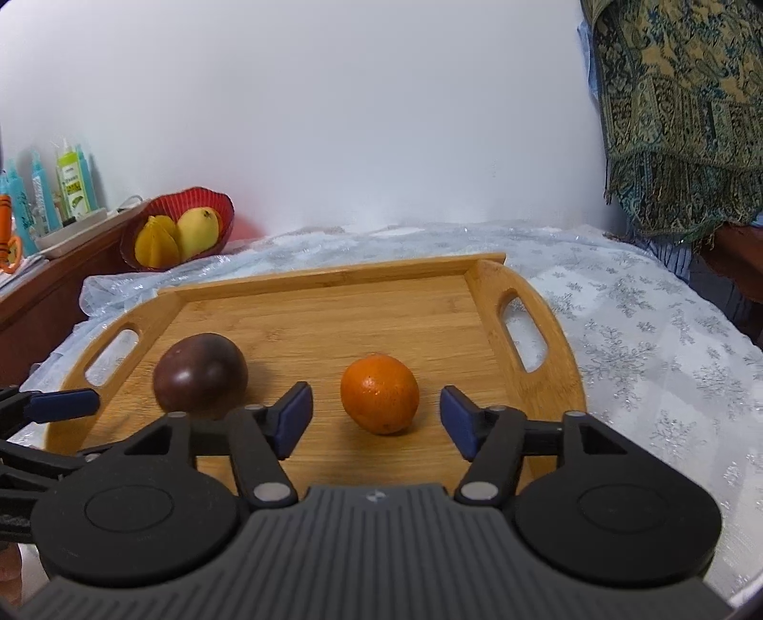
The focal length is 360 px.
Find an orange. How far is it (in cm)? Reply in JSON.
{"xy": [380, 394], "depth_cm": 16.1}
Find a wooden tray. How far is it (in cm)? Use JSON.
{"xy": [520, 282], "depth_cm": 25.0}
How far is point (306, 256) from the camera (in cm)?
48.1
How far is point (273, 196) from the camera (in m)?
0.660
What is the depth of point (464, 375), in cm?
22.0
